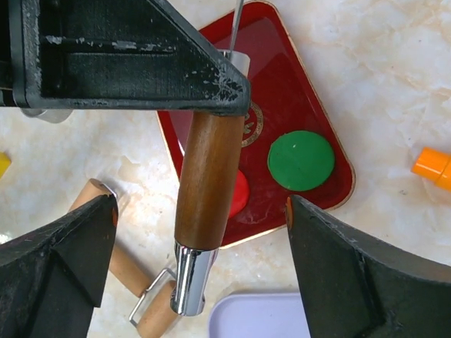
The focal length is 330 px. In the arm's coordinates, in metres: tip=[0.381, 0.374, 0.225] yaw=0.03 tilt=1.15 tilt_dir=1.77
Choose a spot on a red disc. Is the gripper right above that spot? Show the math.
Red disc: pixel (242, 191)
Going straight down, the gripper lands at: (199, 201)
Gap right in the picture: about -0.028 m (as if seen from straight overhead; perspective puts the point's pixel right of the landing spot)
Gap up in the picture: about 0.032 m
Picture right, in the arm's axes = (cos(yaw), sin(yaw)) = (cos(0.03), sin(0.03)) = (1.000, 0.030)
Picture up, in the arm's axes = (-sin(yaw), cos(yaw)) = (-0.030, 1.000)
Move = gap right * picture right + gap up * picture up = -0.028 * (1.000, 0.030) + 0.032 * (-0.030, 1.000) = (-0.029, 0.031) m
Goal = tip + move = (0.381, 0.374) + (-0.029, 0.031) = (0.352, 0.405) m
Distance to move = sqrt((-0.029)^2 + 0.031^2) = 0.042 m
Lined up (within 0.02 m)? 0.042 >= 0.02, so no
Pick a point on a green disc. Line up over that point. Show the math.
Green disc: pixel (302, 155)
Going straight down, the gripper lands at: (199, 201)
Gap right in the picture: about 0.034 m
Gap up in the picture: about 0.064 m
Picture right, in the arm's axes = (cos(yaw), sin(yaw)) = (cos(0.03), sin(0.03)) = (1.000, 0.030)
Picture up, in the arm's axes = (-sin(yaw), cos(yaw)) = (-0.030, 1.000)
Move = gap right * picture right + gap up * picture up = 0.034 * (1.000, 0.030) + 0.064 * (-0.030, 1.000) = (0.032, 0.065) m
Goal = tip + move = (0.381, 0.374) + (0.032, 0.065) = (0.413, 0.439) m
Distance to move = sqrt(0.032^2 + 0.065^2) = 0.072 m
Lined up before moving (within 0.02 m)? 0.072 >= 0.02, so no
